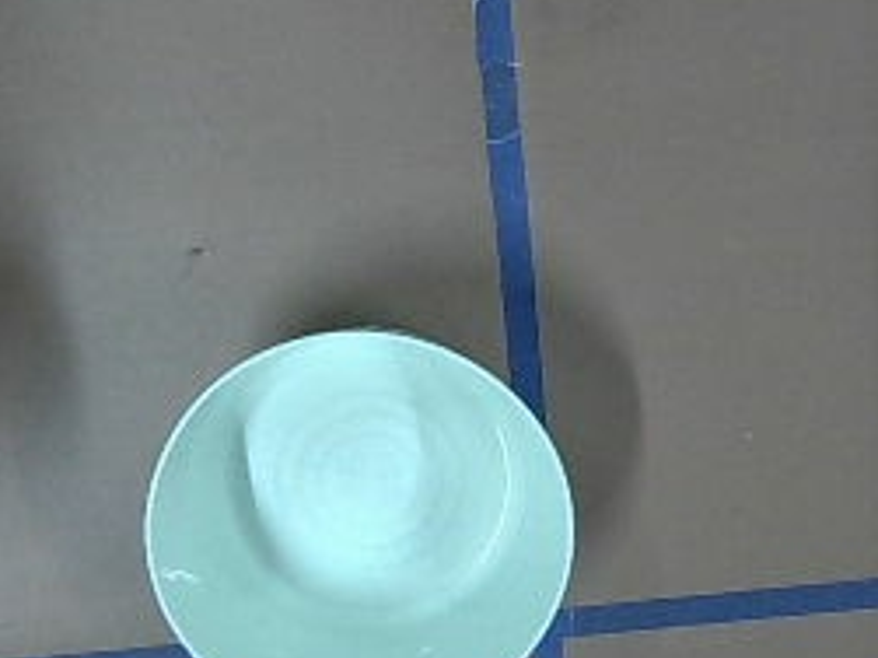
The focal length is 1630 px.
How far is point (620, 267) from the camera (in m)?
0.48
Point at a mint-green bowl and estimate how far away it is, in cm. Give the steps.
Pixel: (362, 516)
Edge pixels: (148, 530), (571, 530)
Apparent size = 571 - 148 = 423 px
True size ~ 11.8 cm
Depth = focal length * true size / apparent size = 1630 * 11.8 / 423 = 45.5 cm
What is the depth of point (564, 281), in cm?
48.1
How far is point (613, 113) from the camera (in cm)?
47.0
